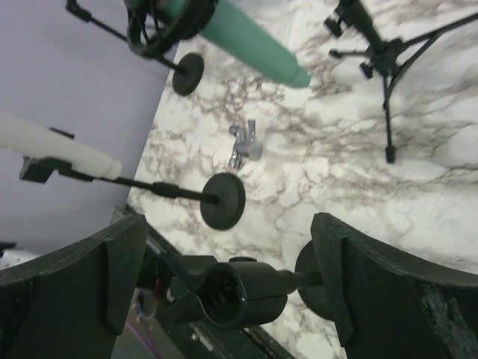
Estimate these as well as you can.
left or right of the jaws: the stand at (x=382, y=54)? Right, that's it.
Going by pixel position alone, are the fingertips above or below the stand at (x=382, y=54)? The fingertips appear below the stand at (x=382, y=54) in the camera image.
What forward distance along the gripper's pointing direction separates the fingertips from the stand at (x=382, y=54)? 234 mm.
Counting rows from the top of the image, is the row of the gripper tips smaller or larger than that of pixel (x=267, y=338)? The row number is smaller for the gripper tips.
